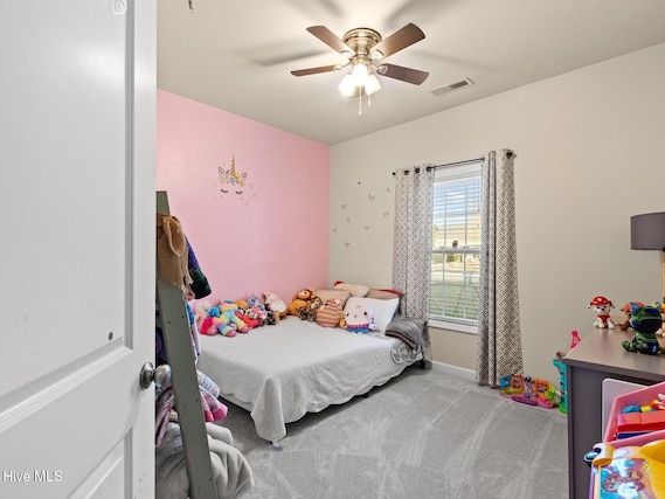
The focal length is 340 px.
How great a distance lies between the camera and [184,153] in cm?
321

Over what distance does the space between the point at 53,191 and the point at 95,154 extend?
14 cm

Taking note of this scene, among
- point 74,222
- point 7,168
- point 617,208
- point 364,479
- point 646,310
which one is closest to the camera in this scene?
point 7,168

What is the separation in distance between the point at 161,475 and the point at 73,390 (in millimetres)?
835

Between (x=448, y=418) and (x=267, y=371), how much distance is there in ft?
4.58

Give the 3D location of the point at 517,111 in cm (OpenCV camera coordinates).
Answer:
(162, -121, 301)

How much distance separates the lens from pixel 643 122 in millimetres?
2448

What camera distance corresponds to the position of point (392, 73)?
2.22m

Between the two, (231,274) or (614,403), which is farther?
(231,274)

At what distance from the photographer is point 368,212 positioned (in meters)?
4.14

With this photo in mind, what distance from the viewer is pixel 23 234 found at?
44 cm

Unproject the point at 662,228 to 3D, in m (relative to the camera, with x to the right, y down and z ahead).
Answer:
(1.90, -0.12, 1.99)

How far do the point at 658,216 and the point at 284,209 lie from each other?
327 cm

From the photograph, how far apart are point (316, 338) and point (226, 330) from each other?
81 centimetres

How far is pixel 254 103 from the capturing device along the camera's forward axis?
3.32 metres

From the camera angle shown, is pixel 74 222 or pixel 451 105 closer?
pixel 74 222

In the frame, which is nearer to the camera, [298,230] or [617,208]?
[617,208]

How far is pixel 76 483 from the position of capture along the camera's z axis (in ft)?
1.80

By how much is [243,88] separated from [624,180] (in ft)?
10.2

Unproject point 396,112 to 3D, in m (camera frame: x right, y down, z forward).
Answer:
(0.66, -1.40, 3.52)

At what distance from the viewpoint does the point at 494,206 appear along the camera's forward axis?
3.08 meters

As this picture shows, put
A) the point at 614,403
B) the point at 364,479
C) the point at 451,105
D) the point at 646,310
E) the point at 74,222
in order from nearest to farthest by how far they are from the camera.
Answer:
1. the point at 74,222
2. the point at 614,403
3. the point at 646,310
4. the point at 364,479
5. the point at 451,105

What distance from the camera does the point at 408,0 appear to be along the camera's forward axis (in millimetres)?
1925
